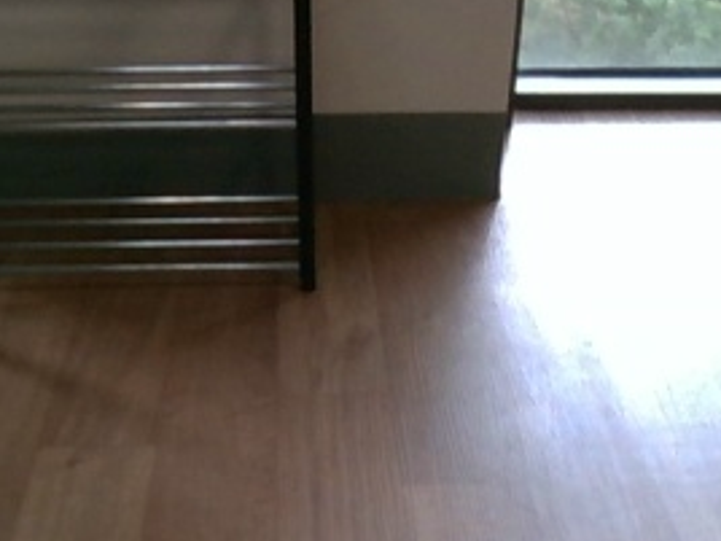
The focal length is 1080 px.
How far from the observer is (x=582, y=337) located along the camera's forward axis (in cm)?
111.6

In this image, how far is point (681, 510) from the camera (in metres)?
0.869

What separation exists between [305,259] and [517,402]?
13.28 inches

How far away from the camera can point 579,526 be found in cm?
85.0

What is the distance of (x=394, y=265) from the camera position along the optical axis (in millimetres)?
1266

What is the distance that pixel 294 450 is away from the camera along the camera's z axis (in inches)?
36.67

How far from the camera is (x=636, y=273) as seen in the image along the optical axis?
1246 millimetres

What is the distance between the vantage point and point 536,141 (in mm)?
1640

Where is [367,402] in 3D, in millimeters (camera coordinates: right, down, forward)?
(6, 125, 1003)

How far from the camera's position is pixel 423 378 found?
3.422ft

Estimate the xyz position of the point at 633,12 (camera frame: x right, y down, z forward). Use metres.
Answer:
(0.447, -0.420, 1.821)

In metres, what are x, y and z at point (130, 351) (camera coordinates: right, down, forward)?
(-0.234, 0.083, 1.081)

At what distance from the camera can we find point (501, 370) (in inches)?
41.53

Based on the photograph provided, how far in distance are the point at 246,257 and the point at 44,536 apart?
52.9 cm
